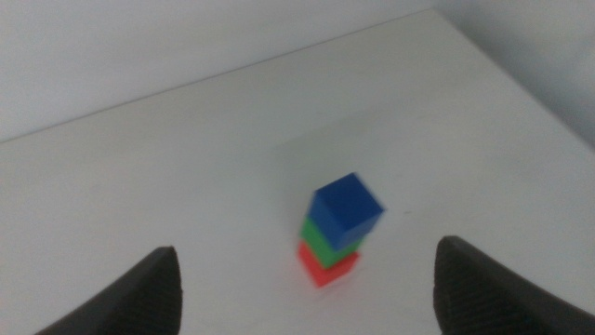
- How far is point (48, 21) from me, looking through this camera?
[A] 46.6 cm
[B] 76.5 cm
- [A] 46.6 cm
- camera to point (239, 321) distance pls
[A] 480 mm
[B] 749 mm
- [A] 480 mm
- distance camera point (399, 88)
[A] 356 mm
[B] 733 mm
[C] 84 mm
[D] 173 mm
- [B] 733 mm
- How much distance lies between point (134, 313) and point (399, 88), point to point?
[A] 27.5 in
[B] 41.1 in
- [A] 27.5 in
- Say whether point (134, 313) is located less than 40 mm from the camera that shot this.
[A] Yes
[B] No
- [B] No
